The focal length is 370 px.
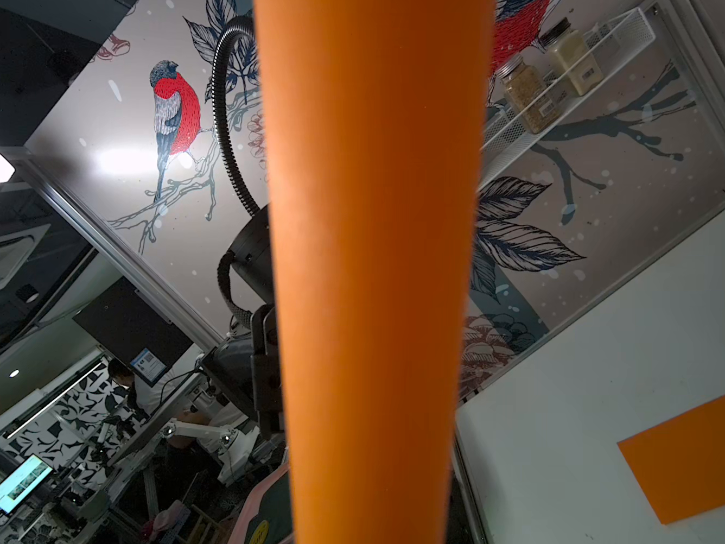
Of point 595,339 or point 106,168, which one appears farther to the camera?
point 106,168

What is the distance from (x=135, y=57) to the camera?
664mm

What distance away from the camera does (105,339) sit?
0.843m

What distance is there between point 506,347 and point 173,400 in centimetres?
82.6

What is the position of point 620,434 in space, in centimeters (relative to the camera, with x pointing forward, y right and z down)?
(49.8, 34.6, 20.3)

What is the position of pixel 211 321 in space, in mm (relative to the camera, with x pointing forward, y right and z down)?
(807, -332, 102)

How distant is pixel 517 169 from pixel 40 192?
36.53 inches

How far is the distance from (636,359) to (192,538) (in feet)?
11.354

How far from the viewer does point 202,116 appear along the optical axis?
0.691 metres

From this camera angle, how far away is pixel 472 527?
0.072 metres

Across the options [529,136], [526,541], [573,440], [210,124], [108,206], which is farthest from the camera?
[108,206]

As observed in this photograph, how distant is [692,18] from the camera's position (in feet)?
1.975

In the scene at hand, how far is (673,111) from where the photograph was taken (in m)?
0.675

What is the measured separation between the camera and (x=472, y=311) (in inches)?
31.44

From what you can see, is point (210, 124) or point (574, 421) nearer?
point (574, 421)

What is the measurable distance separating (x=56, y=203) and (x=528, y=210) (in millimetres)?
932

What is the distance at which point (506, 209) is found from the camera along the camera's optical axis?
0.736 m
